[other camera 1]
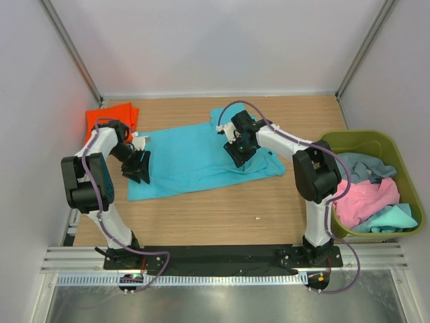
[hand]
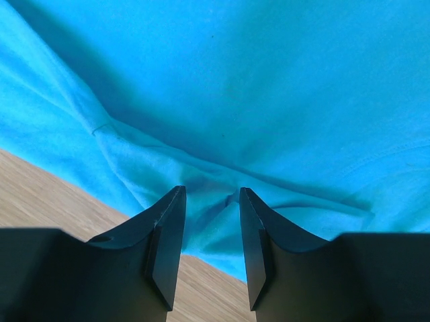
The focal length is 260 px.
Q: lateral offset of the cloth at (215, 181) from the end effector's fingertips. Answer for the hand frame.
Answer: I'd say 0.2 centimetres right.
